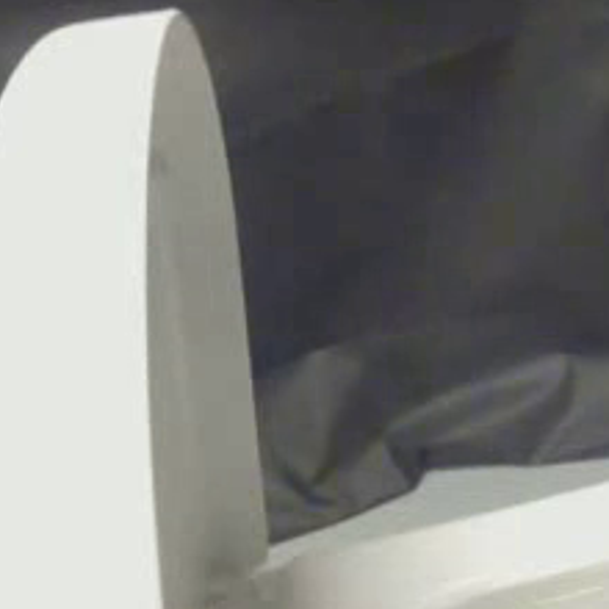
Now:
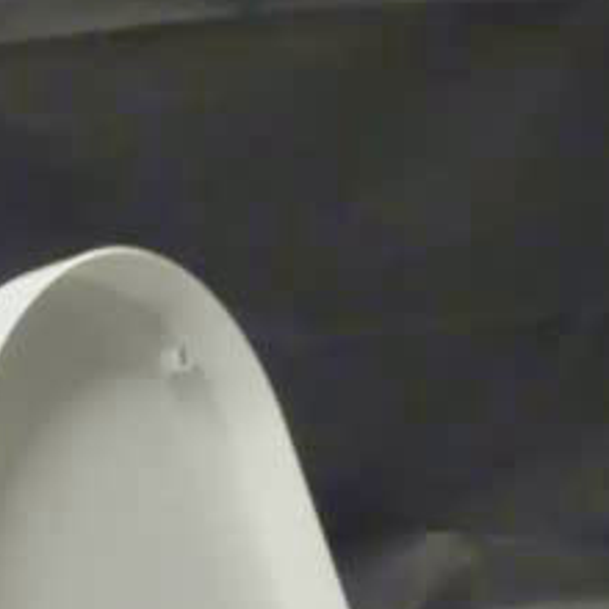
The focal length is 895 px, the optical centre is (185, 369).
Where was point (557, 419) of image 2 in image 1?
[386, 207]
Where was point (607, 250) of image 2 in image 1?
[366, 21]
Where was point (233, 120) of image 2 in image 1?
out of view
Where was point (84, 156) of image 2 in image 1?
out of view
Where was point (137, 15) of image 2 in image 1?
out of view
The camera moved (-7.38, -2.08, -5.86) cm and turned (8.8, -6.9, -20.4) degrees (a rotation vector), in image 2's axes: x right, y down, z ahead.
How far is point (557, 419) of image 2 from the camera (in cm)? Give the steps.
Same point in image 1: (386, 207)
Lens distortion: too large to triangulate
Depth by eye: about 100.0 cm
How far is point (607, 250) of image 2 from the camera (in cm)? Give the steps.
Same point in image 1: (366, 21)
Lens distortion: too large to triangulate
Depth by eye: about 87.9 cm
